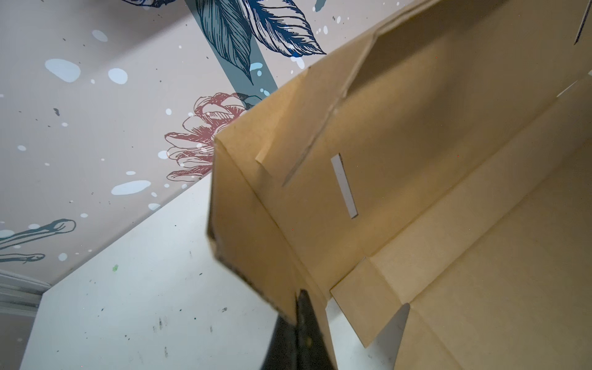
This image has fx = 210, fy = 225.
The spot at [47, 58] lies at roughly 29.0 centimetres from the camera.
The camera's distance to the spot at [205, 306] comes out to 27.6 centimetres.
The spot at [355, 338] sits 20.7 centimetres from the camera.
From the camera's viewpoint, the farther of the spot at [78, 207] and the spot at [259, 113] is the spot at [78, 207].
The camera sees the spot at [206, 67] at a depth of 39.1 centimetres.
